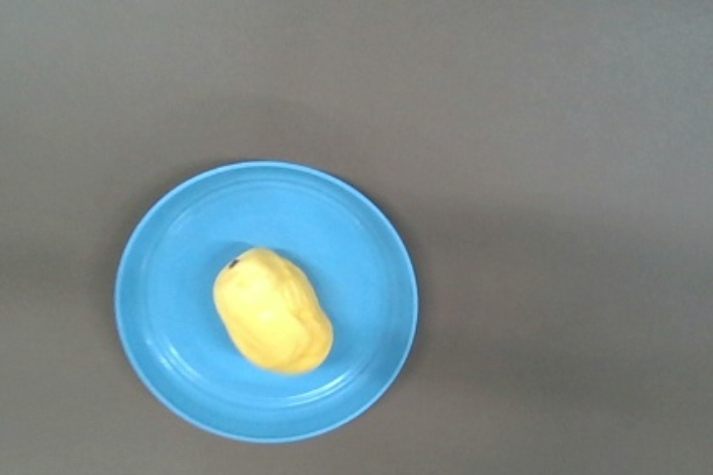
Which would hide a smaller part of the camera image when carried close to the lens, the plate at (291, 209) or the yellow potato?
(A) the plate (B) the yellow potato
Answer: B
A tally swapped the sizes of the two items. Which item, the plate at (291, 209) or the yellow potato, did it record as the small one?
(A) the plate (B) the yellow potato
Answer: A
